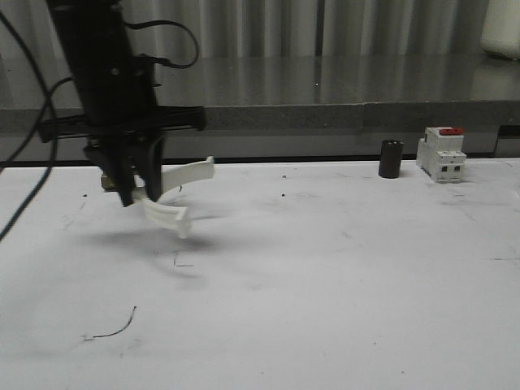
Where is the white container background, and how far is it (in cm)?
(500, 32), 101.4 cm
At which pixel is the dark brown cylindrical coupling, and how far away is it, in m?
(391, 159), 0.577 m
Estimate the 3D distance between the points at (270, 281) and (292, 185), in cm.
22.2
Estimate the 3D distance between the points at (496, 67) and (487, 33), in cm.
9.3
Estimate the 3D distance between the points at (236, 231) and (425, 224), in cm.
22.4
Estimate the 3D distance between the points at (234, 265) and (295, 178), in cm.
23.7
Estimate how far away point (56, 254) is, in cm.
42.4
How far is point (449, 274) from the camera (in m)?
0.382
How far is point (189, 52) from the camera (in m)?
1.287
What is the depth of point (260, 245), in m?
0.435
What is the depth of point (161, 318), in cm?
33.5
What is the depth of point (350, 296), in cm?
35.8
